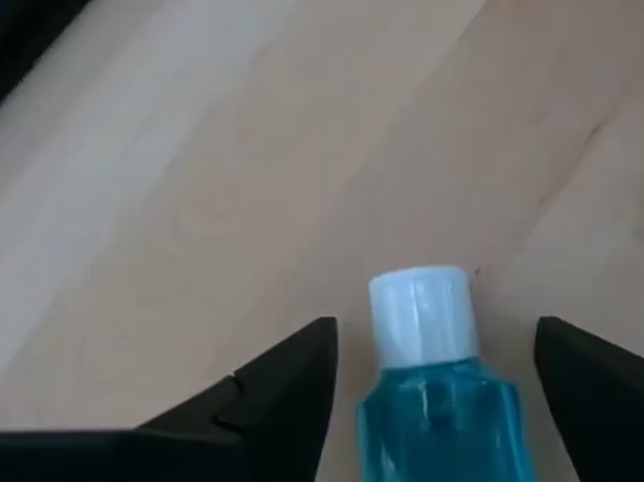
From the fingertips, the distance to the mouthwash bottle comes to 2.9 centimeters.
